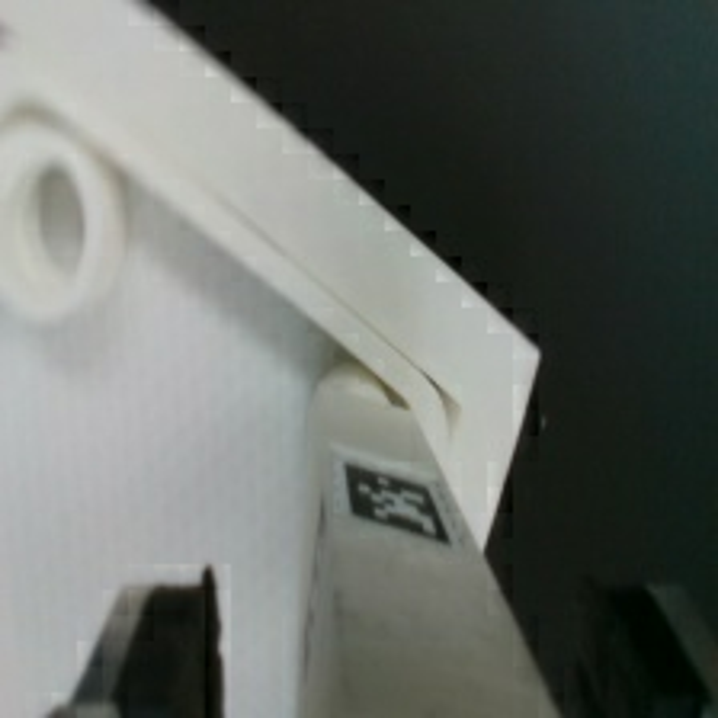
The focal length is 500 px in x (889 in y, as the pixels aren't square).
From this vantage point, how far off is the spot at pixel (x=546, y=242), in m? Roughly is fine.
0.19 meters
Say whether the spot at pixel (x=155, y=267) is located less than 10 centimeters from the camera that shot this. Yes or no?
no
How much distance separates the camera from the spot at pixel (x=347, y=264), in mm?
156 millimeters
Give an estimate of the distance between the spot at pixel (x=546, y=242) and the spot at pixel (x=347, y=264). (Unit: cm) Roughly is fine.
8 centimeters
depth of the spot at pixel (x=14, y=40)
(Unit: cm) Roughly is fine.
14 centimeters
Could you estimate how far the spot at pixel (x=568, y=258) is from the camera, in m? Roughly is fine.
0.19 meters
